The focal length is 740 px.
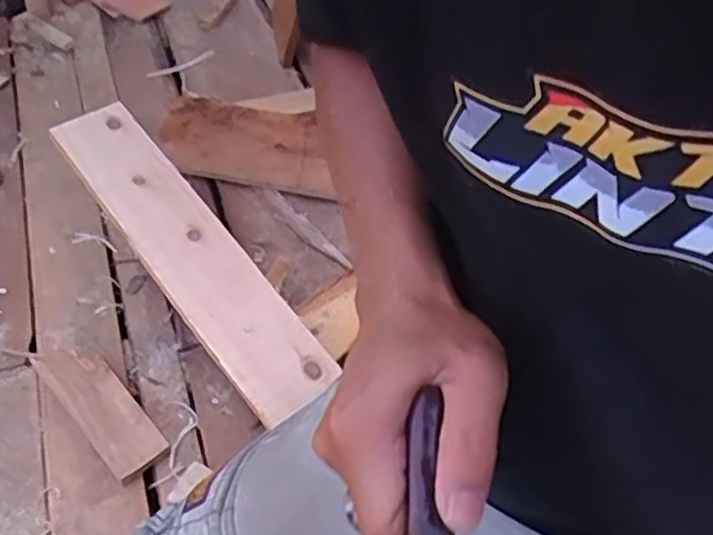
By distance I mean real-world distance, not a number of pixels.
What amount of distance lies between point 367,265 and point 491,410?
0.361 ft

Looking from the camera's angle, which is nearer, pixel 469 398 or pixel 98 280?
pixel 469 398

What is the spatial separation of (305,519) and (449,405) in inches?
8.95

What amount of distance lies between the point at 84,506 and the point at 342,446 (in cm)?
52.0

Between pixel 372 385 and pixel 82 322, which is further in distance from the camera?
pixel 82 322

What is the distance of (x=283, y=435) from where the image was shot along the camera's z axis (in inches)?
20.70

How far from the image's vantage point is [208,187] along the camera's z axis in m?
0.99

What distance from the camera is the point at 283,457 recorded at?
504 millimetres

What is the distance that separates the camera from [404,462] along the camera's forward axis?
0.28 m

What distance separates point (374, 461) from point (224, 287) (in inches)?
21.13

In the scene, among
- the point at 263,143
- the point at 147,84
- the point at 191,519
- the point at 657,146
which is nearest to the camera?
the point at 657,146

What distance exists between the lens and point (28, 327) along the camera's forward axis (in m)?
0.82

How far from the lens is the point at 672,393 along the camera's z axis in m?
0.28

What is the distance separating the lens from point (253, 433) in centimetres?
75.5

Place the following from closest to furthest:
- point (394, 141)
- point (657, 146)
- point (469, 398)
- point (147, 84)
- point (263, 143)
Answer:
point (657, 146), point (469, 398), point (394, 141), point (263, 143), point (147, 84)

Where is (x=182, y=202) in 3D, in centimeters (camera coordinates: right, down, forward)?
(-20.0, -7.4, 84.4)

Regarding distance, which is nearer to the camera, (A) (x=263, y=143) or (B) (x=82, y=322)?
(B) (x=82, y=322)

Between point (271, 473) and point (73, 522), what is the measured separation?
300mm

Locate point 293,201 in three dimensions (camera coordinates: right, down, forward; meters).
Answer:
(-0.083, -0.086, 0.965)

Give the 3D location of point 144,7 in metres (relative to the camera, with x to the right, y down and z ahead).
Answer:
(-0.360, -0.441, 1.247)

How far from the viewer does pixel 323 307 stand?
85.1cm

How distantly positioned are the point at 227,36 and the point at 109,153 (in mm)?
451

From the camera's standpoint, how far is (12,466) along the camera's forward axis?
723mm
